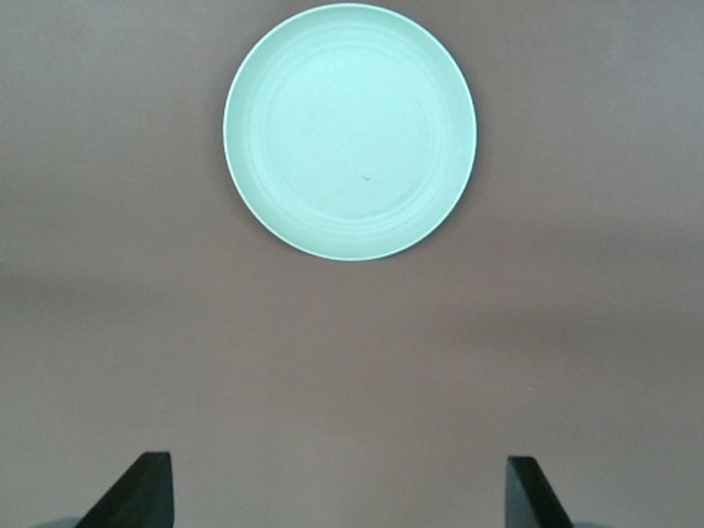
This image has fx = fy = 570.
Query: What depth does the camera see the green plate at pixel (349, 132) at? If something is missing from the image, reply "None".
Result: 20.5 inches
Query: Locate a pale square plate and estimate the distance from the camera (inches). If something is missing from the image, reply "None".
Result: None
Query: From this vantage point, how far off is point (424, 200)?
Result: 20.7 inches
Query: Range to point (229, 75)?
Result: 20.4 inches
